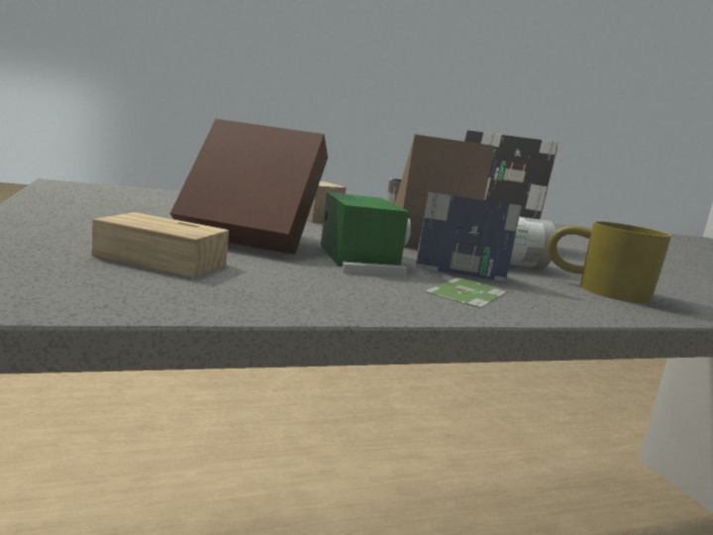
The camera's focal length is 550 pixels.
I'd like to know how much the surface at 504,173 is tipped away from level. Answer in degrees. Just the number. 69
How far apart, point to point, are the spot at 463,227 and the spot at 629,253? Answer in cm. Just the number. 16.9
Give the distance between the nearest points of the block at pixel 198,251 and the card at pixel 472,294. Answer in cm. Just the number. 18.4
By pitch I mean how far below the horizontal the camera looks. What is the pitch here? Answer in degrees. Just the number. 14
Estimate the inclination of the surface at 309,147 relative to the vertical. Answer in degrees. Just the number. 42
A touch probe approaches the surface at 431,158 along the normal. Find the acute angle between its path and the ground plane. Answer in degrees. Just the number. 0
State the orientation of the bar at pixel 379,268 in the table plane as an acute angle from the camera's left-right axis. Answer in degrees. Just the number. 17
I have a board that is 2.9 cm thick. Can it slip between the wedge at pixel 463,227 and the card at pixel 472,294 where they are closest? No
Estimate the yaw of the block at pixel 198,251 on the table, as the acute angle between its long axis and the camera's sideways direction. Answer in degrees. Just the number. 15
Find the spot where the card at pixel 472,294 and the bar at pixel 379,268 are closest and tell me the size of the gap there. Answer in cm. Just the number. 3.6
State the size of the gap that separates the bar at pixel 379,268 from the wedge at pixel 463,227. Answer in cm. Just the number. 4.2
